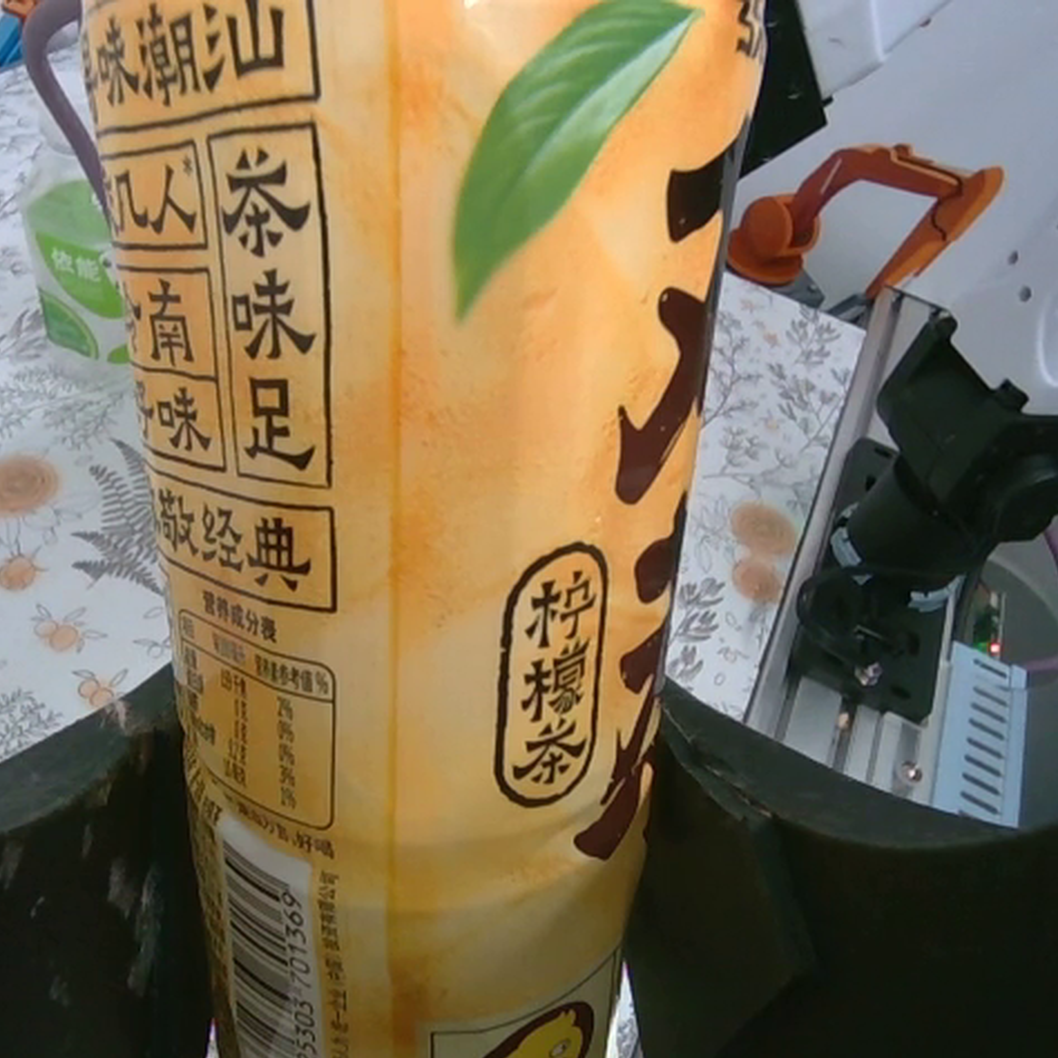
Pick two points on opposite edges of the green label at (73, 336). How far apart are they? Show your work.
True size ≈ 3.8 cm
Edges: (40, 304), (94, 357)
Size in pixels = √((94 − 40)² + (357 − 304)²) = 76 px
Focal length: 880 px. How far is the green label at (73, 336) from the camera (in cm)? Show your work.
Distance from the camera = focal length × true size ÷ size in pixels = 880 × 3.8 ÷ 76 = 44.0 cm
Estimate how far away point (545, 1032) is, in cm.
9.0
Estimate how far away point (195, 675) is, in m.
0.083
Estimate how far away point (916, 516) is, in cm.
43.3
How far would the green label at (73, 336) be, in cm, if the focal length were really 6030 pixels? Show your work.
Distance from the camera = focal length × true size ÷ size in pixels = 6030 × 3.8 ÷ 76 = 301.5 cm
